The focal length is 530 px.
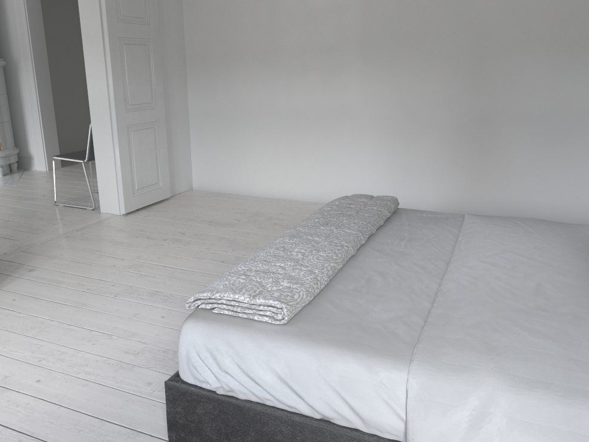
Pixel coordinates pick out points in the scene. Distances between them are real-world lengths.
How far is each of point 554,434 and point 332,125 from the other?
3.91m

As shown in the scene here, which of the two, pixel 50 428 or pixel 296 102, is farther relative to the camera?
pixel 296 102

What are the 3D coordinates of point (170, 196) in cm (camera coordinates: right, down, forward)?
(-121, -24, 521)

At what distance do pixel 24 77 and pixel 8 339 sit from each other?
4.77m

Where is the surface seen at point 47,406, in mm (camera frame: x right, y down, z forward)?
(-960, 720, 2070)

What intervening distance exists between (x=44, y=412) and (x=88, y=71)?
3.17 m

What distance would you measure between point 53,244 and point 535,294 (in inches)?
134

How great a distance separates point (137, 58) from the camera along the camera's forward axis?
455 centimetres

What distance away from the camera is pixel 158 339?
8.46 feet

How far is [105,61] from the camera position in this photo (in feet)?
14.1

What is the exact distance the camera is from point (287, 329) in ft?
5.10

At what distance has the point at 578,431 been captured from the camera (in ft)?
3.91

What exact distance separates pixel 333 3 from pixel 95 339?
3411mm

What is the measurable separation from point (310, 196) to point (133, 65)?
77.6 inches

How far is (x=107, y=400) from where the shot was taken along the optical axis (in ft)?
6.91

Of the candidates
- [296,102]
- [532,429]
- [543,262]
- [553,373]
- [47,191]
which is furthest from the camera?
[47,191]

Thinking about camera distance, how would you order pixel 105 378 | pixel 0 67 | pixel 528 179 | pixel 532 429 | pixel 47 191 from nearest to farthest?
pixel 532 429, pixel 105 378, pixel 528 179, pixel 47 191, pixel 0 67

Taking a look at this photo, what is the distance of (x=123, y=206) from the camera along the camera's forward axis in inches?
181

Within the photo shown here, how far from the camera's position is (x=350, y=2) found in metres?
4.51

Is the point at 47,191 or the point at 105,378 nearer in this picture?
the point at 105,378

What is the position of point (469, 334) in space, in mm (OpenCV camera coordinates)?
(473, 308, 1449)

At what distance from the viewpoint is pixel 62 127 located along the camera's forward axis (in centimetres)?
775
